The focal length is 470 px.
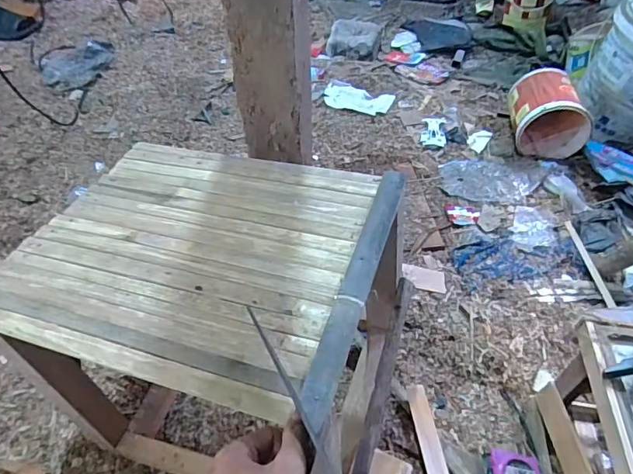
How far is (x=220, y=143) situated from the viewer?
127.8 cm

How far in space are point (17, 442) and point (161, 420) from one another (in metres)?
0.22

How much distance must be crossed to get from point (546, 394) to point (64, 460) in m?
0.76

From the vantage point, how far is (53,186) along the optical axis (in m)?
1.14

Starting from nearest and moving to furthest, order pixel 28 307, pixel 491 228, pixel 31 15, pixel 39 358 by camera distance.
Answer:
pixel 28 307 → pixel 39 358 → pixel 491 228 → pixel 31 15

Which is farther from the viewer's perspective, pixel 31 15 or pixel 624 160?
pixel 31 15

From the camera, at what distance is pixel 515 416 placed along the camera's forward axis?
0.81 m

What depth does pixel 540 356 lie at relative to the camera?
34.61 inches

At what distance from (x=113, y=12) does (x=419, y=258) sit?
5.093 ft

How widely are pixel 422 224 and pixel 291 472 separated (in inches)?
32.97

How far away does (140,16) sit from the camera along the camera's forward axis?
179.8 cm

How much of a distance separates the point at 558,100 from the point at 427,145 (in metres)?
0.33

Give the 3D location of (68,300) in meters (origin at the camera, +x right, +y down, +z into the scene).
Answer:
(-0.255, 0.066, 0.486)

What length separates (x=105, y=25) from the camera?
1747 mm

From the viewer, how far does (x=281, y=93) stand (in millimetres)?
691

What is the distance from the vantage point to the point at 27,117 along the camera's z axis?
1.34 meters

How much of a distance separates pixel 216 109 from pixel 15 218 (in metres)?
0.61

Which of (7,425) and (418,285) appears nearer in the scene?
(7,425)

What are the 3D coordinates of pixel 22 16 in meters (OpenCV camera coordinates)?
(-1.050, -0.787, 1.677)

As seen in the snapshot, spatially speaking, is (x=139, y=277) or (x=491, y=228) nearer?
(x=139, y=277)

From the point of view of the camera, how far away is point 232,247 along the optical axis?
1.697 ft

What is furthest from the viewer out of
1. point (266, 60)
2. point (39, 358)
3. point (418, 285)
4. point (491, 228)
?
point (491, 228)

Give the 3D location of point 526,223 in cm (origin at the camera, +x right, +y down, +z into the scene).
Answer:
(49.5, -3.3, 110.1)
